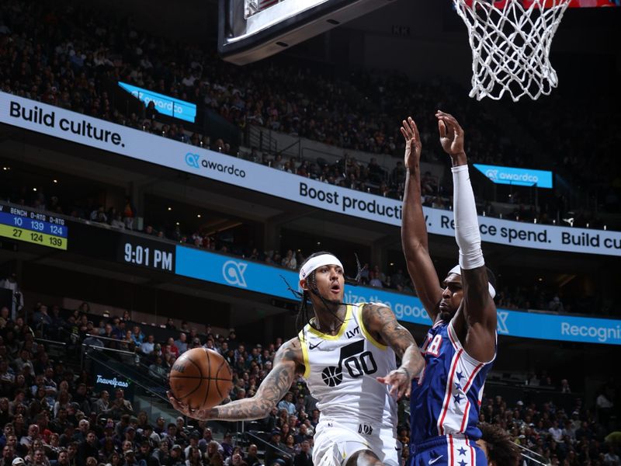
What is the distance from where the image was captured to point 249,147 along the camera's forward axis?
29.3 metres

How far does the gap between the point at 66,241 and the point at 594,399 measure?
18.8 m

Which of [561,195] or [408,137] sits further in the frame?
[561,195]

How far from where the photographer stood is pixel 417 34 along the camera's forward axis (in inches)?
1563

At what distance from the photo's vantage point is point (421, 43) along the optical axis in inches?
1565

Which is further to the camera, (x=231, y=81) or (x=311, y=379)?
(x=231, y=81)

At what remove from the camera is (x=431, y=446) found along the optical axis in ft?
16.1

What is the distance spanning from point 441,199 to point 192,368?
26.2 metres

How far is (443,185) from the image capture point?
1297 inches

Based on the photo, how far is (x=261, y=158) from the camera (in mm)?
27953

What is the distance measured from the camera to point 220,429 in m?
17.7

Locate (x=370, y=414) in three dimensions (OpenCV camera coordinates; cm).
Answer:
(33, 100, 530)

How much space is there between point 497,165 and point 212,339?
660 inches

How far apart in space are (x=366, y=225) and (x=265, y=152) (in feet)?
15.2

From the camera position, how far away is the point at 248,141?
29531 mm

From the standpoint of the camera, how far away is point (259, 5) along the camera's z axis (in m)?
7.96

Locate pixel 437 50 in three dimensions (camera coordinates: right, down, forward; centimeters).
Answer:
(528, -758, 3981)

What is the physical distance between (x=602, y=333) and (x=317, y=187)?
426 inches

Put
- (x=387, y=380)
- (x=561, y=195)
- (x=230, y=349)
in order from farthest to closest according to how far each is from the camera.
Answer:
(x=561, y=195), (x=230, y=349), (x=387, y=380)

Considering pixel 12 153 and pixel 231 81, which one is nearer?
pixel 12 153

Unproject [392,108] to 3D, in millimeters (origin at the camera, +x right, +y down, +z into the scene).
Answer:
(3082, -4689, 36000)

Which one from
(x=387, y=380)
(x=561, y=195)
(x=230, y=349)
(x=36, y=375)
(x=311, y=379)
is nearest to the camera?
(x=387, y=380)

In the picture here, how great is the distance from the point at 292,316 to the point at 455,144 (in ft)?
85.0
